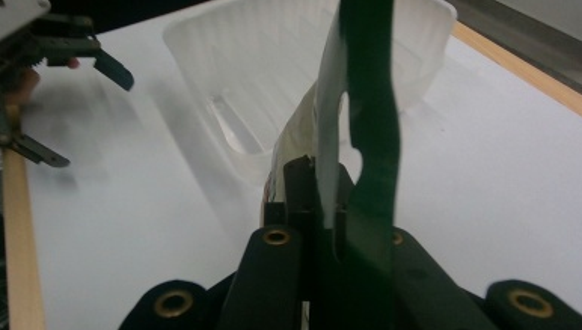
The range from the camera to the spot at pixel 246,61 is 34.2 cm.
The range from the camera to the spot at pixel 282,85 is 35.6 cm.
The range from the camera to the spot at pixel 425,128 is 32.8 cm.
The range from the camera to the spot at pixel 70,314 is 23.2 cm.
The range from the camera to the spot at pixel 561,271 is 24.6 cm.
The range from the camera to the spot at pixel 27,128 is 33.6 cm.
